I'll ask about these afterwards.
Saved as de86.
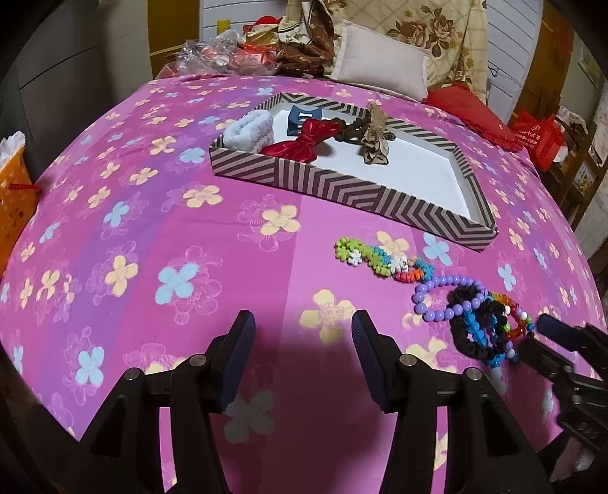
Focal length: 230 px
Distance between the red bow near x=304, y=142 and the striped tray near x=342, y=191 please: Around 8 cm.
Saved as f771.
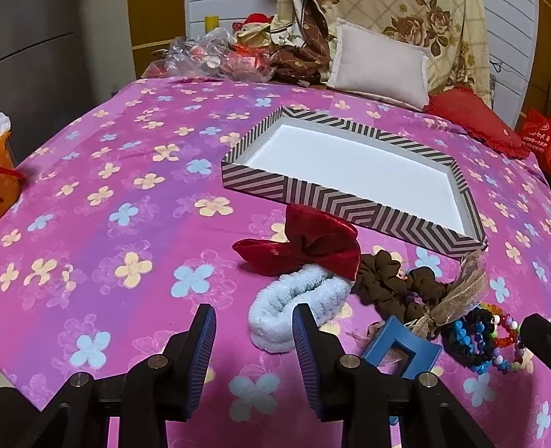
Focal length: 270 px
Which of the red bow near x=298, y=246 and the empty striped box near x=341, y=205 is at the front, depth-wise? The red bow.
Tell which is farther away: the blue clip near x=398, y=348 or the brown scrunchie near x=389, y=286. The brown scrunchie.
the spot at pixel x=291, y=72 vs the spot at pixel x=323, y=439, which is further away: The spot at pixel x=291, y=72.
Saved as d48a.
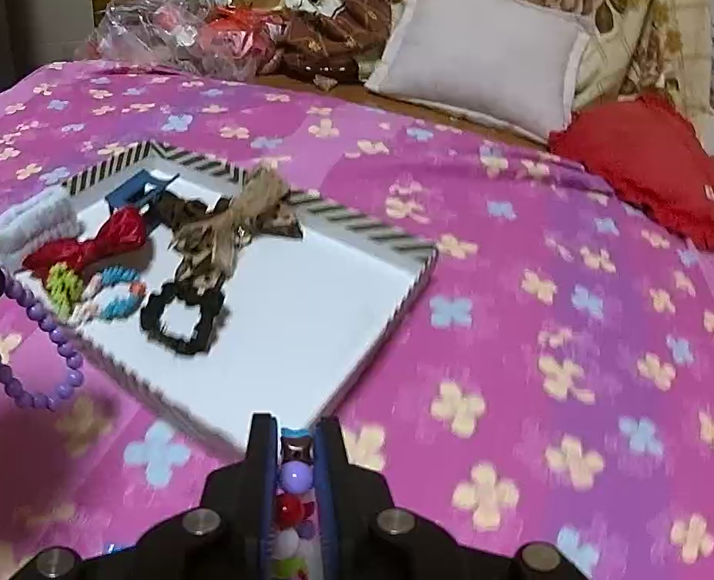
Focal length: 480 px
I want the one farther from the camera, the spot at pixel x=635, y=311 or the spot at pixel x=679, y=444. The spot at pixel x=635, y=311.
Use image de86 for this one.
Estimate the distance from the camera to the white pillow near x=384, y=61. Around 66 cm.
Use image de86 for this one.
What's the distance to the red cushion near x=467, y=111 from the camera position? Around 56 cm.
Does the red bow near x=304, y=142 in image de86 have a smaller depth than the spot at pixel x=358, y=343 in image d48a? Yes.
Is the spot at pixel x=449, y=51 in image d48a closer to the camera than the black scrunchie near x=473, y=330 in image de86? No.
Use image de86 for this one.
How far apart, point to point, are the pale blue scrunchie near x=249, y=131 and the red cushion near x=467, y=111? Around 82 cm.
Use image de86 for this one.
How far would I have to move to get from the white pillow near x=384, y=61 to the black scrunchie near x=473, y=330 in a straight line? Around 100 cm.
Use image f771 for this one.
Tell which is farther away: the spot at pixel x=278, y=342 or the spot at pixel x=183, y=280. The spot at pixel x=183, y=280.
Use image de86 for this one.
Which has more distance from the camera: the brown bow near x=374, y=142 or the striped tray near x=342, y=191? The brown bow.
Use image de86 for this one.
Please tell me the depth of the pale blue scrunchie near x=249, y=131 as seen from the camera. Around 23 cm.
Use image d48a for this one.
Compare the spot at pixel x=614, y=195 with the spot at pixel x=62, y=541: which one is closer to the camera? The spot at pixel x=62, y=541.
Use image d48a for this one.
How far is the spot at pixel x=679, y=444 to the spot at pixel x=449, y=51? Around 81 cm.
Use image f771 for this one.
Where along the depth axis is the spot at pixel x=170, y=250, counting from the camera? Around 25 cm.
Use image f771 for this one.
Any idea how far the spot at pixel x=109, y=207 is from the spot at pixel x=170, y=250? Around 12 cm.
